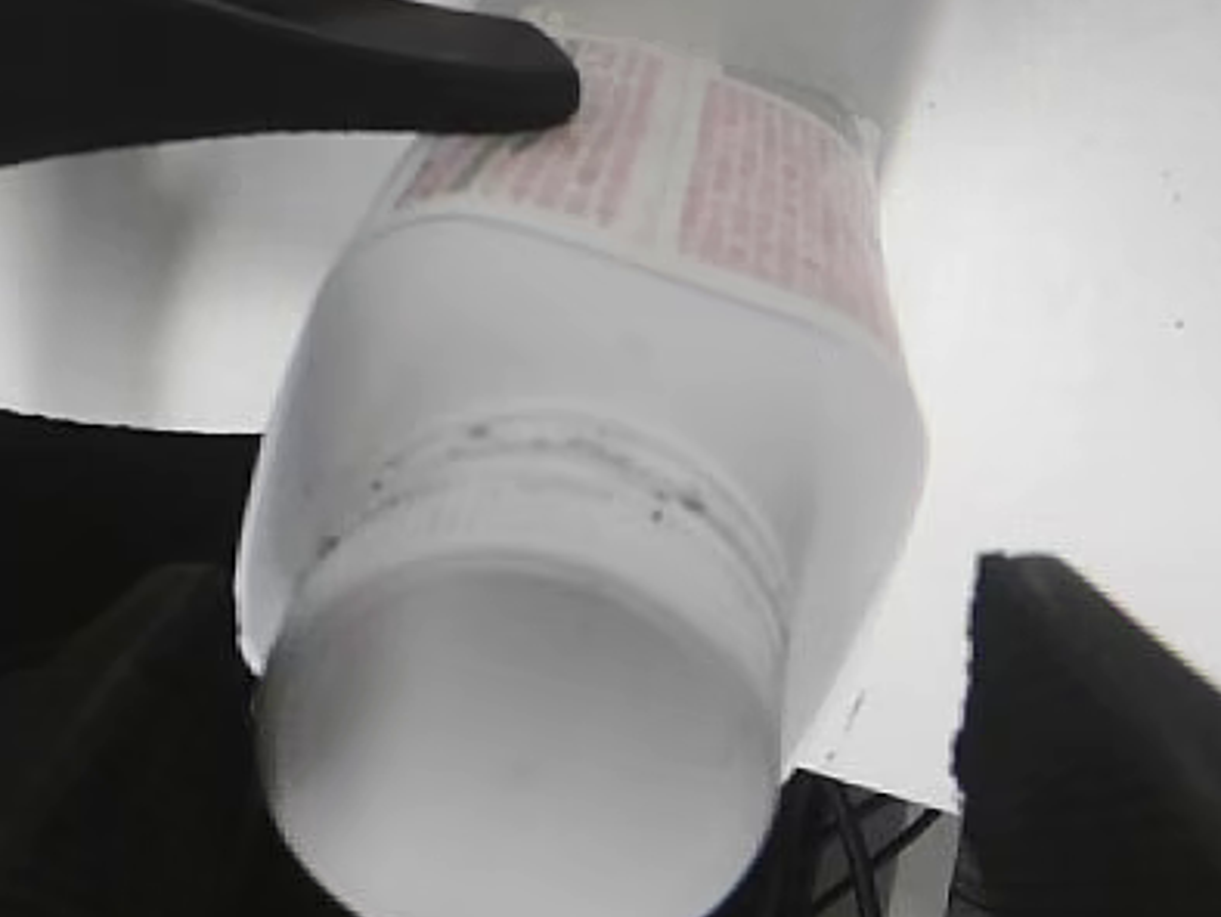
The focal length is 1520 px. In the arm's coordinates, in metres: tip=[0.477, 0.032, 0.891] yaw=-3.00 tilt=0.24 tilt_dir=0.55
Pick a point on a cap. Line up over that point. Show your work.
Cap: pixel (525, 788)
Going straight down, the gripper lands at: (606, 673)
Error right in the picture ≈ -0.003 m
Error up in the picture ≈ -0.001 m
Picture right, in the arm's axes = (cos(yaw), sin(yaw)) = (cos(-3.00), sin(-3.00)) = (-0.990, -0.141)
Picture up, in the arm's axes = (-sin(yaw), cos(yaw)) = (0.141, -0.990)
Move = error right × picture right + error up × picture up = -0.003 × (-0.990, -0.141) + (-0.001) × (0.141, -0.990) = (0.003, 0.001) m
Target = tip + move = (0.477, 0.032) + (0.003, 0.001) = (0.480, 0.033) m
Distance to move = √(0.003² + 0.001²) = 0.003 m
Lined up before the move (within 0.02 m)? 0.003 < 0.02, so yes
